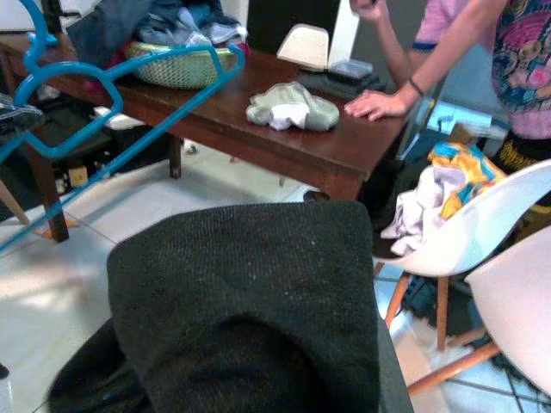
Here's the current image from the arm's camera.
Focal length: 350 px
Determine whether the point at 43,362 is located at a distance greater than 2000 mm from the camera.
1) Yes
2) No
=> 2
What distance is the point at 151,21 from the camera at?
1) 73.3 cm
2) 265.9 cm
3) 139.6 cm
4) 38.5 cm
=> 1
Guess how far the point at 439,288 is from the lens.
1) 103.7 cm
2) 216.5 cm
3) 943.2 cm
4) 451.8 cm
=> 1
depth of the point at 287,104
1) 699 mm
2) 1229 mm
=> 1
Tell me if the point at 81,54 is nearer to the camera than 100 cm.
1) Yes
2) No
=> 1
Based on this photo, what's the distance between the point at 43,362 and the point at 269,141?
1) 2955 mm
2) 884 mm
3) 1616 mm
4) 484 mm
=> 2
